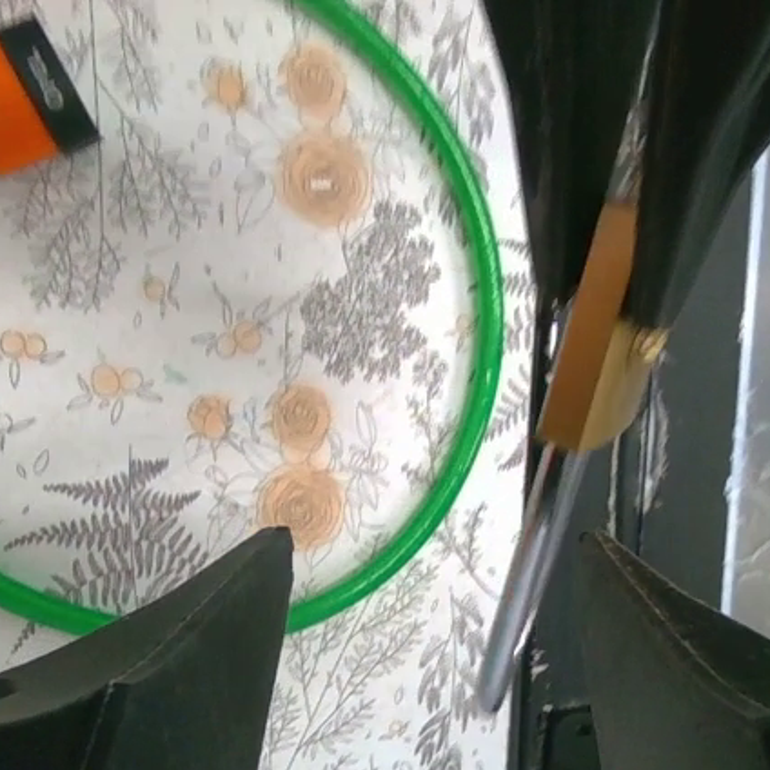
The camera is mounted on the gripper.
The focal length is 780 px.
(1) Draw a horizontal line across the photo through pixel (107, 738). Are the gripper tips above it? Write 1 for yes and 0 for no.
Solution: 1.
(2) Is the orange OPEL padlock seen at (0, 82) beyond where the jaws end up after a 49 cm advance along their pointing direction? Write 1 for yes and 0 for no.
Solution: 0
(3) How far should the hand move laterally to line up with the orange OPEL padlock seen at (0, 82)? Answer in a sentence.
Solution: Relative to the jaws, the side-to-side position of the orange OPEL padlock seen at (0, 82) is 15.8 cm left.
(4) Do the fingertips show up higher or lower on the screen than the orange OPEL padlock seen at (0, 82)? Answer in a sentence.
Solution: The fingertips are lower in the photo.
